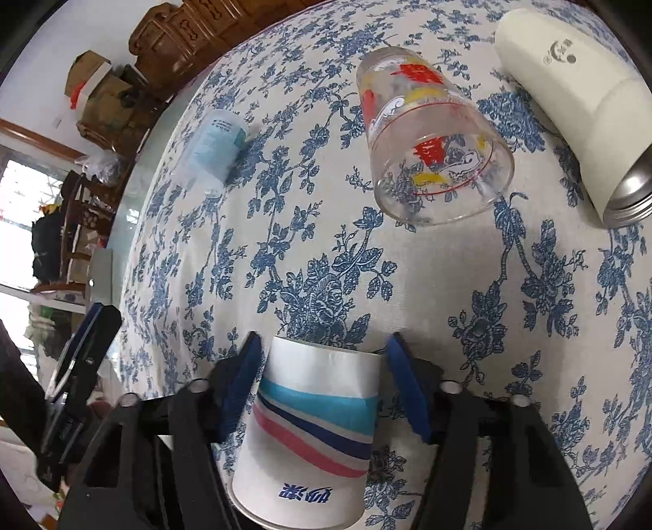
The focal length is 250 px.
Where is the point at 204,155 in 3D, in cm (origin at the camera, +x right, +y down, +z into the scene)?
(-11.1, -11.0, 19.3)

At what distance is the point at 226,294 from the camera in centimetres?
19.5

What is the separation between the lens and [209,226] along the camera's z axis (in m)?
0.23

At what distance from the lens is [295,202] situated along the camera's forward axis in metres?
0.18

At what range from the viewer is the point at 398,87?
0.09 m

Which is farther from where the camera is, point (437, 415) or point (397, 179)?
point (397, 179)

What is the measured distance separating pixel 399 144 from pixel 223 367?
0.11 m

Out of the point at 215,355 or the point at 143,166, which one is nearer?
the point at 215,355

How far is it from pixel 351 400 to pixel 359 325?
5.1 cm

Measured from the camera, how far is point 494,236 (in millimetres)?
108

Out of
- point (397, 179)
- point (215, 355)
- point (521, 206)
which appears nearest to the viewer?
point (521, 206)

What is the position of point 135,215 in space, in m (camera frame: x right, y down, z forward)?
(-0.418, -0.132, 0.427)

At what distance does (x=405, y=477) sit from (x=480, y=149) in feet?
0.61

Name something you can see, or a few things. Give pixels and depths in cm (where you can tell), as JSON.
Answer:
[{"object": "cream steel-lined tumbler", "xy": [571, 94]}, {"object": "printed glass", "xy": [428, 139]}, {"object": "white paper cup", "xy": [314, 428], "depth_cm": 8.5}]

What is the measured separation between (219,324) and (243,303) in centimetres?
3.4

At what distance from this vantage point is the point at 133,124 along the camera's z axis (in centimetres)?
106.7

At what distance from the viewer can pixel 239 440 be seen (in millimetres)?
160

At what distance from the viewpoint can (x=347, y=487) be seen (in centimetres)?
7.5
